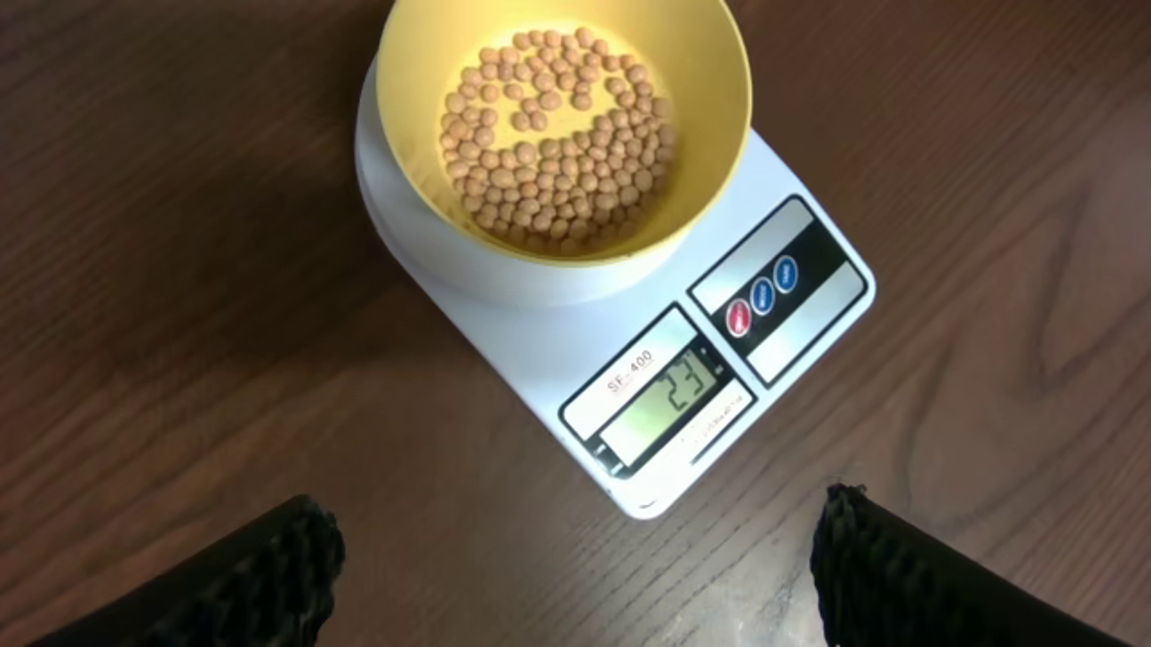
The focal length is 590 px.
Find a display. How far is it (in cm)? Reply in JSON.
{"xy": [680, 385], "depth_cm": 24.3}
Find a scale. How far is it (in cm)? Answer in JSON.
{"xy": [644, 369], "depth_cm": 24.0}
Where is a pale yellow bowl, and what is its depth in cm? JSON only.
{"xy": [677, 33], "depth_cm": 21.1}
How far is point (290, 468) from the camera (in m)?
0.241
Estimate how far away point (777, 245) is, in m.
0.252
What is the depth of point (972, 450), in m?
0.271
